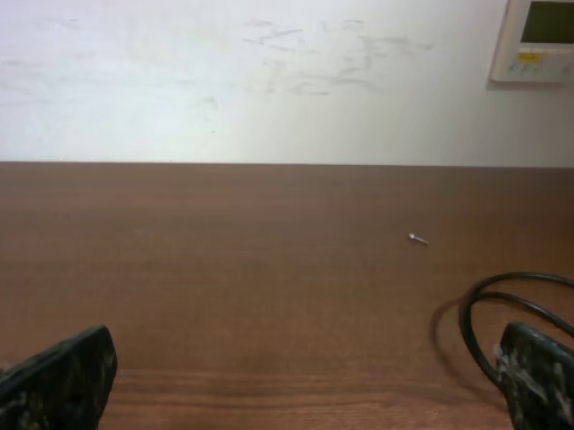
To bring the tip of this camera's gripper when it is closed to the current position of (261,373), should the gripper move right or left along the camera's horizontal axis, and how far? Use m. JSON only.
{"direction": "left", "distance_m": 0.023}

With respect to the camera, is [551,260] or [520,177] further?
[520,177]

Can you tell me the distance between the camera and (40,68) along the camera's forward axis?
551 mm

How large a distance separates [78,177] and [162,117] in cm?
14.9

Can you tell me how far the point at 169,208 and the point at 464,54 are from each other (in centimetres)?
46.9

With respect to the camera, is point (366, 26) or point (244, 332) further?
point (366, 26)

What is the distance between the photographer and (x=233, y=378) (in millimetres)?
284

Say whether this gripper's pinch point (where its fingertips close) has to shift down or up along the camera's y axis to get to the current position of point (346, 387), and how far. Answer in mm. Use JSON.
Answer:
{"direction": "down", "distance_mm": 90}

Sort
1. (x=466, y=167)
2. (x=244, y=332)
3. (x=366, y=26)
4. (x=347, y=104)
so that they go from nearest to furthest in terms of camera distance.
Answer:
(x=244, y=332), (x=366, y=26), (x=347, y=104), (x=466, y=167)

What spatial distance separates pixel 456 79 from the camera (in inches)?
22.37

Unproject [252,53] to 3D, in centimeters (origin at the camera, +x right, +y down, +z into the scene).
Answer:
(-4.7, -22.8, 54.6)

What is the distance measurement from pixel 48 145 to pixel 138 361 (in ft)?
1.50

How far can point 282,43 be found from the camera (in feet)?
1.77

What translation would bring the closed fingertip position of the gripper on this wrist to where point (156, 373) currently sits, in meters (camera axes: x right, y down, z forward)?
(-0.100, 0.082, 0.194)

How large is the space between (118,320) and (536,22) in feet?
2.08

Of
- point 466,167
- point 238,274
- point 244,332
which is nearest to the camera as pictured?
point 244,332

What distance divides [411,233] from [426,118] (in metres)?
0.23

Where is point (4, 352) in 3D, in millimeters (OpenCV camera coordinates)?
(-216, 106, 304)

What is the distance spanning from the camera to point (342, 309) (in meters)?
0.35

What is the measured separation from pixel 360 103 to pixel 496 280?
0.33 metres

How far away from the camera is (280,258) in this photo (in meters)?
0.41

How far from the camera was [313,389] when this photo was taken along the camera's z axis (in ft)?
0.91

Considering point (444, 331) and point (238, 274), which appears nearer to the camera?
point (444, 331)

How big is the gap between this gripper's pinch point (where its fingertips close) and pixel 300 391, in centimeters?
20.2

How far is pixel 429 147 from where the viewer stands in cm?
62.4

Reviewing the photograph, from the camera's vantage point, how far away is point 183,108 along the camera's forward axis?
58.3 cm

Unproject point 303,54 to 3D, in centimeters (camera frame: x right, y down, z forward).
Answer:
(2.4, -22.8, 54.8)
